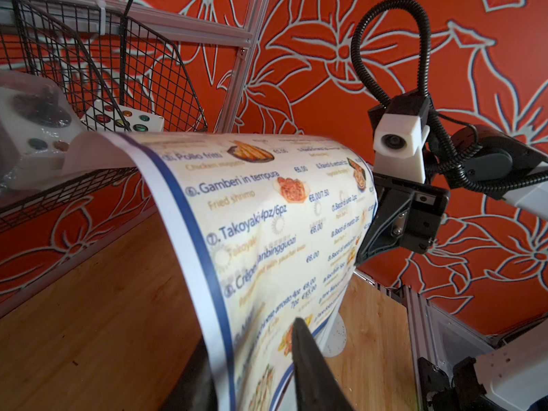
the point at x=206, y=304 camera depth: 6.2 cm
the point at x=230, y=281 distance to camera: 7.0 cm
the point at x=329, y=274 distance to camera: 14.3 cm
